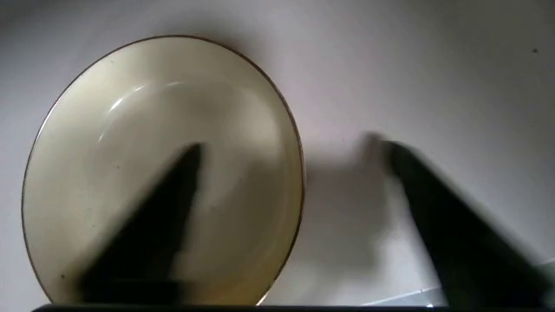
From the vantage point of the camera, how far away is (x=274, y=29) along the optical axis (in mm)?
165

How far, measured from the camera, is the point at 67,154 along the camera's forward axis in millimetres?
167

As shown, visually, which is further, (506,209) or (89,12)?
(89,12)

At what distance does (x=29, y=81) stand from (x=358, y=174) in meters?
0.232

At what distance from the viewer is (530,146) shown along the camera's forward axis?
131mm

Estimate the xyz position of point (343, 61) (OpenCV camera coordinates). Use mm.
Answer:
(36, -51, 154)

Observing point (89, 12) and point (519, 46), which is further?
point (89, 12)

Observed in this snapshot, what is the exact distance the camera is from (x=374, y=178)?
0.144 m

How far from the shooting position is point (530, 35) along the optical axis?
5.37 inches

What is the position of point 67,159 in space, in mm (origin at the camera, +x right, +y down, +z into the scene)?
(-126, 3, 167)

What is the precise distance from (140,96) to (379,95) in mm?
141

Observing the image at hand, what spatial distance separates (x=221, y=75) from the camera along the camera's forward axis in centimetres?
16.0

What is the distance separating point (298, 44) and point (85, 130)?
0.455 feet

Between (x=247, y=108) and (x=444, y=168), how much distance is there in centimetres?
10.5

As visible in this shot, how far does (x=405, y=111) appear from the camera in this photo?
5.68 inches

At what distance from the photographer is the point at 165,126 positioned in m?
0.167

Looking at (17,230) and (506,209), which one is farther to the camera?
(17,230)

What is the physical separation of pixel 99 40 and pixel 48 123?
2.61 inches

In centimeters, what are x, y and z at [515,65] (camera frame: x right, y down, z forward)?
(11.5, -4.3, 13.6)

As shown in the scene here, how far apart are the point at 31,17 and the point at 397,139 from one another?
0.863 feet

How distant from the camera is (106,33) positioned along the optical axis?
18.9cm
